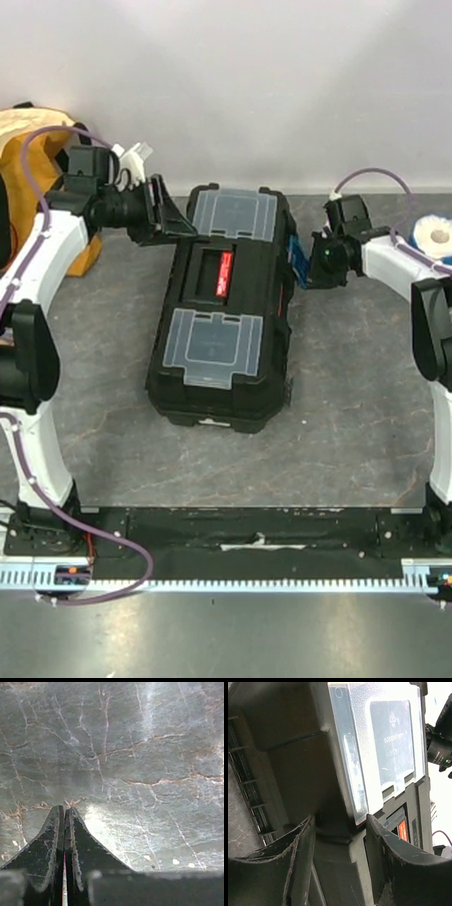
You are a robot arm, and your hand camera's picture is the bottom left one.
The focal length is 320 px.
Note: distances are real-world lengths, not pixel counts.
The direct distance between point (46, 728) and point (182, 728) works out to 6.2 cm.
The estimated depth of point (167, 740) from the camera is 13.8 cm.
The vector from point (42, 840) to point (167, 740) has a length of 7.0 cm.
